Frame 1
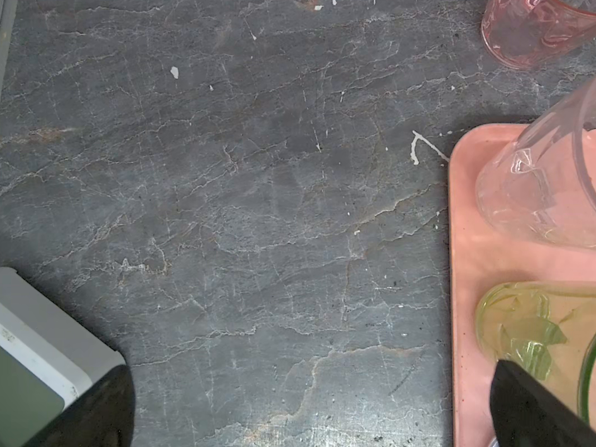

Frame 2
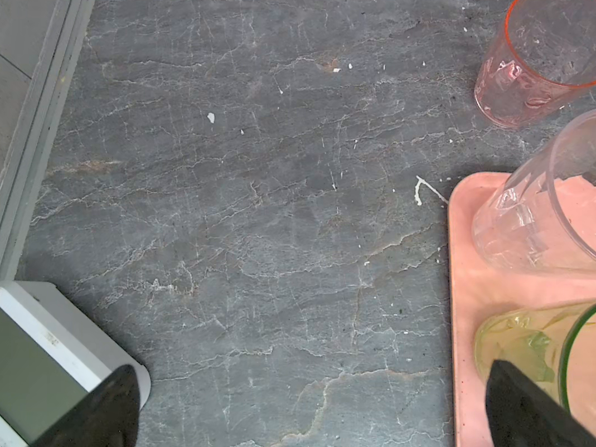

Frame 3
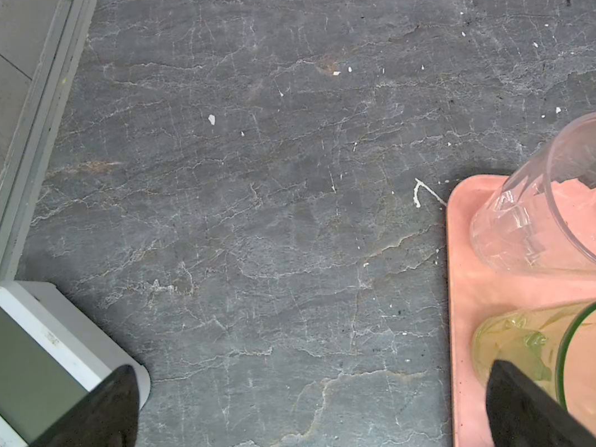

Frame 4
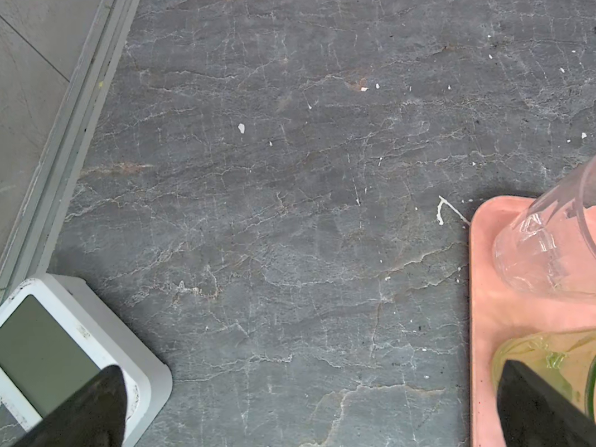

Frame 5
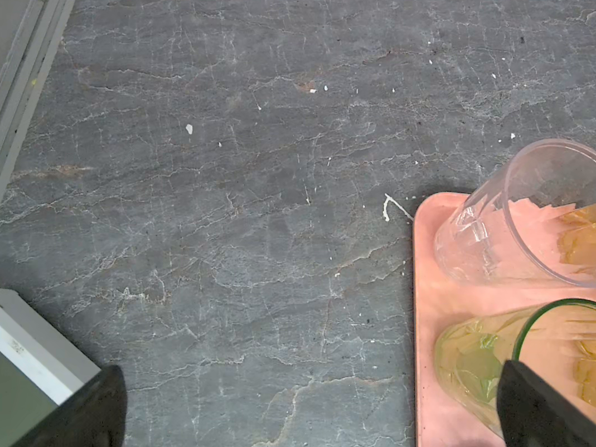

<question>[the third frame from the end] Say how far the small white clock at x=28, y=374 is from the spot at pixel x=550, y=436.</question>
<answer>31.6 centimetres</answer>
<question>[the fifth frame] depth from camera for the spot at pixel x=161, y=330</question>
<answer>32.6 centimetres</answer>
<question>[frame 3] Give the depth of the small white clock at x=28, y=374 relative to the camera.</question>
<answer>28.1 centimetres</answer>
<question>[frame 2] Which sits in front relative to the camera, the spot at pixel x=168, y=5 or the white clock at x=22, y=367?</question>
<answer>The white clock at x=22, y=367</answer>
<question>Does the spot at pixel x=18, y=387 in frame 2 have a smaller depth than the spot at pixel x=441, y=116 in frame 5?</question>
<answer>Yes</answer>
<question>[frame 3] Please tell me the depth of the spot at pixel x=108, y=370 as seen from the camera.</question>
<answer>28.1 centimetres</answer>
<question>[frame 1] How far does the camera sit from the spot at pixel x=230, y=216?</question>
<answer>29.6 centimetres</answer>
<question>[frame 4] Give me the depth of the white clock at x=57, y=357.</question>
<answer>29.0 centimetres</answer>
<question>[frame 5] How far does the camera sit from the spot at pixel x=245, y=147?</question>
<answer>36.3 centimetres</answer>
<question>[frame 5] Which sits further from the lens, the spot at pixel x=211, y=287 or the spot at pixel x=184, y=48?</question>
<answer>The spot at pixel x=184, y=48</answer>
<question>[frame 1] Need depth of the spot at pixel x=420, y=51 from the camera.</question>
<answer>28.7 centimetres</answer>
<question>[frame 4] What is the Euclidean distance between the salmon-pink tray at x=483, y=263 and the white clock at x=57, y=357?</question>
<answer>33.8 centimetres</answer>
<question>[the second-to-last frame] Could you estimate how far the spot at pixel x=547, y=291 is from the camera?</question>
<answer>26.2 centimetres</answer>
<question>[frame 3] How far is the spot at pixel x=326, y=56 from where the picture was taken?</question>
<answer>36.4 centimetres</answer>
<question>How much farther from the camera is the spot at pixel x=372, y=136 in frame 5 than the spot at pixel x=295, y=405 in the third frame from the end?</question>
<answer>6.1 centimetres</answer>
